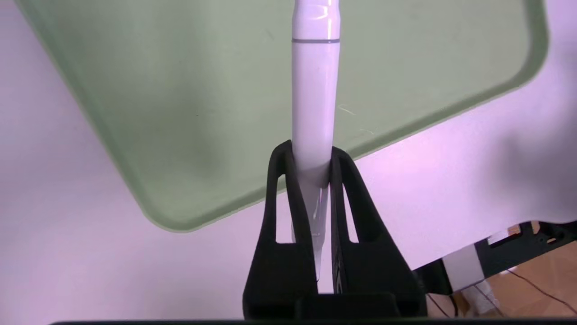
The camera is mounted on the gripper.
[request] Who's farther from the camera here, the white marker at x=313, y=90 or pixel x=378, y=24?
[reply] Probably pixel x=378, y=24.
